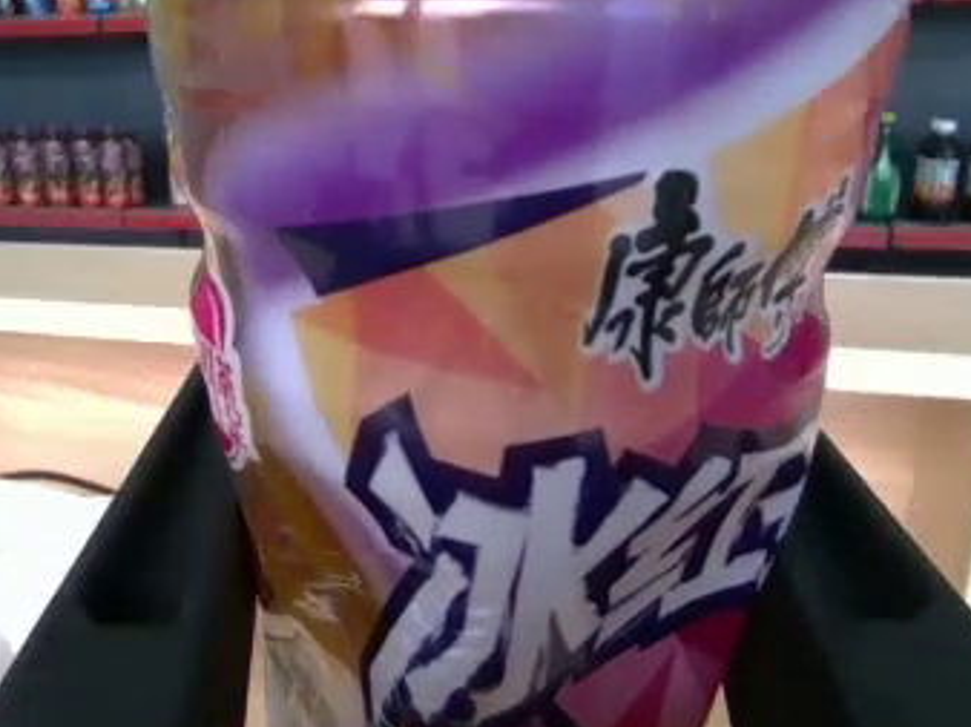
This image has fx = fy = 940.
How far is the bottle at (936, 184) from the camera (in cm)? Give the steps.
Actual size: about 16.6 cm
Opposite edges: (934, 220), (941, 120)
Apparent size = sqrt((941 - 934)^2 + (220 - 120)^2) = 100 px
Depth = focal length * actual size / apparent size = 940 * 16.6 / 100 = 156.0 cm
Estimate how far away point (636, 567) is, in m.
0.079
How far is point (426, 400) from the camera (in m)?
0.069
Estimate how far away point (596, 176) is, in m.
0.060
